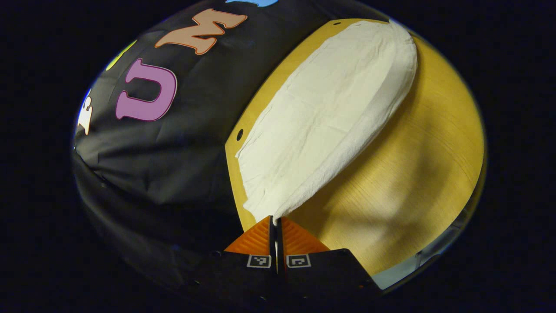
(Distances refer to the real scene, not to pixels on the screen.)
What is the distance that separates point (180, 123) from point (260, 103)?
38.3 centimetres

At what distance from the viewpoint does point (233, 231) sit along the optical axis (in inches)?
29.19

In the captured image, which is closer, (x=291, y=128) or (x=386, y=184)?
(x=386, y=184)

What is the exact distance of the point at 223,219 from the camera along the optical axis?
787 mm

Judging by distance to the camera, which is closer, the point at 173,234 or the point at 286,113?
the point at 286,113

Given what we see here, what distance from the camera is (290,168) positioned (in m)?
0.266

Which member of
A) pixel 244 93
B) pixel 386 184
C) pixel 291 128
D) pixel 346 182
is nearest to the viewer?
pixel 386 184

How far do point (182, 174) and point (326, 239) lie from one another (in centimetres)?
74.4

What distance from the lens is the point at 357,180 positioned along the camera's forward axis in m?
0.162

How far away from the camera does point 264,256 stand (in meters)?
0.066

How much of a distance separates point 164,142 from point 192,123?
18.2 centimetres

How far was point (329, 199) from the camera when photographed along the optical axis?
0.612 feet

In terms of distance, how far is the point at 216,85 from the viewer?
1.593 feet

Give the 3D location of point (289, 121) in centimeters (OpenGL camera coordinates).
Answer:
(2.9, 10.3, -31.4)

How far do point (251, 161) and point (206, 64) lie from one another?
0.509 metres

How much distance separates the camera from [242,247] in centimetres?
8.0

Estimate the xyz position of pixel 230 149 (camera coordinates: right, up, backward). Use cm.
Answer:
(-21.4, 5.2, -61.1)

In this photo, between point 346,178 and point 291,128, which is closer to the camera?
point 346,178

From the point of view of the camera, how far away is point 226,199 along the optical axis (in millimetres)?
851

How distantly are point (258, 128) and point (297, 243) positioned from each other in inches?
15.26

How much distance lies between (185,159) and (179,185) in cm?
18.0

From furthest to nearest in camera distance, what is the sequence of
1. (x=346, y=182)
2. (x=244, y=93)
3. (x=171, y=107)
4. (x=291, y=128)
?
(x=244, y=93) → (x=171, y=107) → (x=291, y=128) → (x=346, y=182)

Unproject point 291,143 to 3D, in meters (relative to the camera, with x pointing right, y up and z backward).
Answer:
(0.030, 0.039, -0.286)
